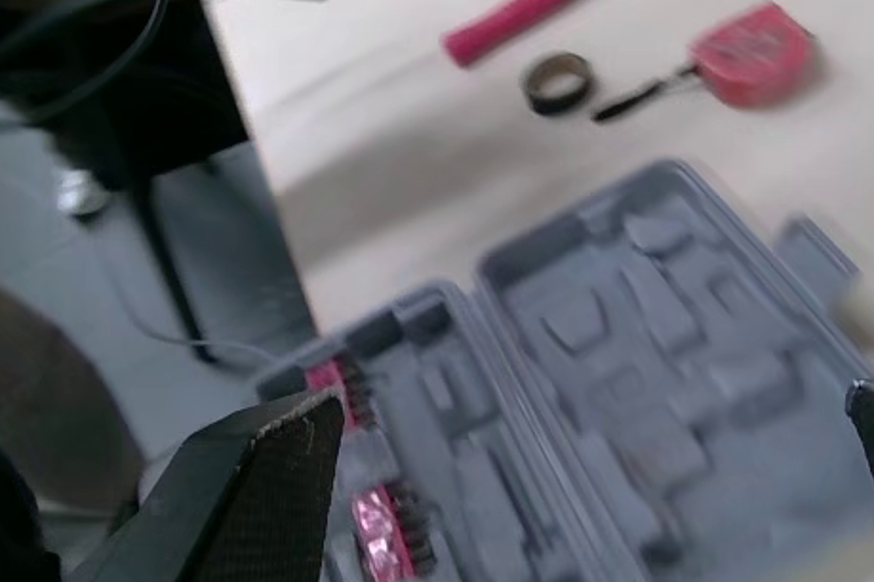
1. What gripper opening do I need for the tape roll at column 556, row 82 (cm)?
4.3
2. What distance separates the tape roll at column 556, row 82 from the camera (cm)?
46.0
3. In this picture, how far from the camera is the pink tape measure at column 751, row 58 (cm)?
40.3
